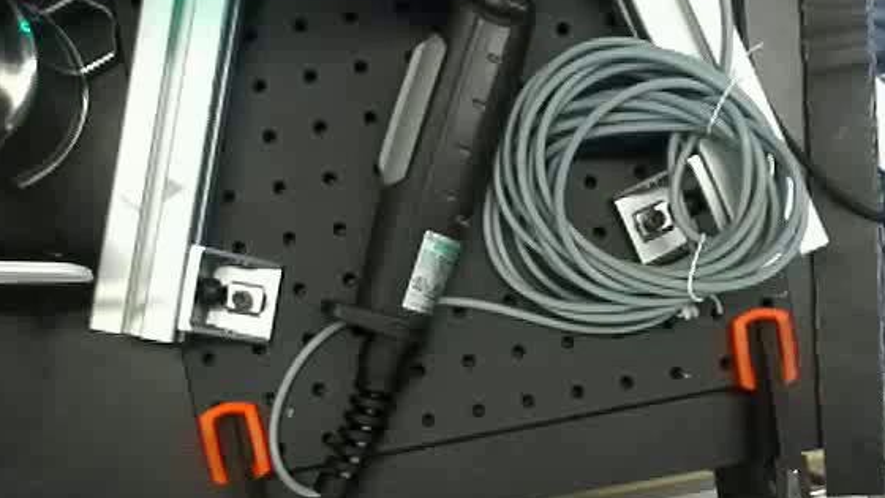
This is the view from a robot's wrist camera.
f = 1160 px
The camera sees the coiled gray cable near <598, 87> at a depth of 54.9 centimeters.
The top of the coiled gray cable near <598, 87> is 2.6 centimeters above the table.
